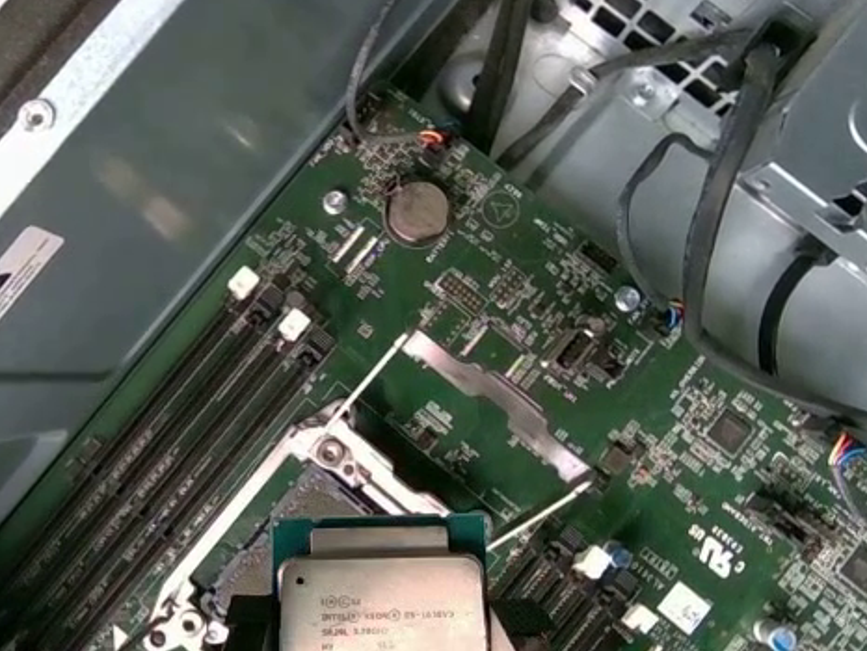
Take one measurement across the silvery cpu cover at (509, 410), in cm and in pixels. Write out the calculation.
Physical size ≈ 6.9 cm
Endpoints: (415, 334), (584, 471)
Size in pixels = √((584 − 415)² + (471 − 334)²) = 218 px
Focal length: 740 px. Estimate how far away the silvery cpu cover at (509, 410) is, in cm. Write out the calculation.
Distance from the camera = focal length × physical size / size in pixels = 740 × 6.9 / 218 = 23.4 cm
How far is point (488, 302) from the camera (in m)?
0.24
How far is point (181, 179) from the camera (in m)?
0.17
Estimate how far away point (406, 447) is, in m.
0.24
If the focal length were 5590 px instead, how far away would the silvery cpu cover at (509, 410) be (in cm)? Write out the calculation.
Distance from the camera = focal length × physical size / size in pixels = 5590 × 6.9 / 218 = 176.9 cm
